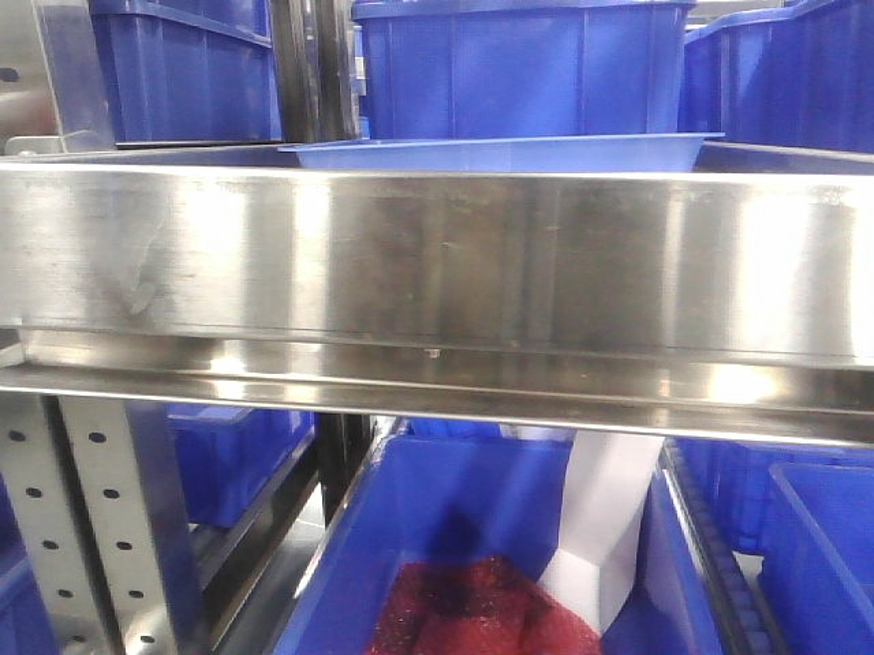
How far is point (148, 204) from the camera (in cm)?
26.9
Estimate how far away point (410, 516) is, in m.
0.914
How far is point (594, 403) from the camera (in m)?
0.293
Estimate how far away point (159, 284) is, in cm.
27.7
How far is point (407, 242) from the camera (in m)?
0.257
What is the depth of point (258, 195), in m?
0.260
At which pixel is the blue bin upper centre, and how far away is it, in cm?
(428, 70), 72.8 cm
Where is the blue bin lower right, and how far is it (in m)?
(798, 509), 0.768 m
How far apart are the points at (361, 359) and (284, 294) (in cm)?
5.3
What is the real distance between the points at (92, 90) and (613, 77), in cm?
50.4
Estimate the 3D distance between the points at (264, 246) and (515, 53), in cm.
54.0
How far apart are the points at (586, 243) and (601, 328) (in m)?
0.033
